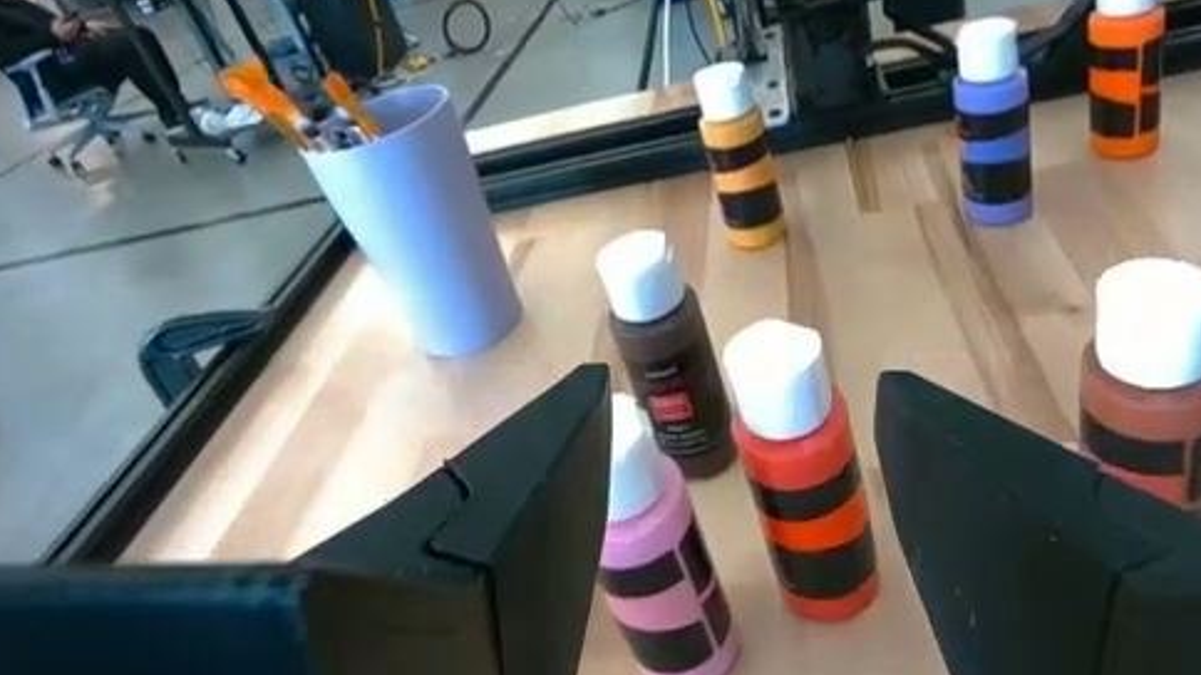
the brown bottle at (656, 316) - width = 3.2cm
depth reading for the cap at (1157, 294) = 19.6cm
the pink bottle at (656, 572) camera distance = 21.4cm
distance camera to the brown bottle at (656, 316) = 27.9cm
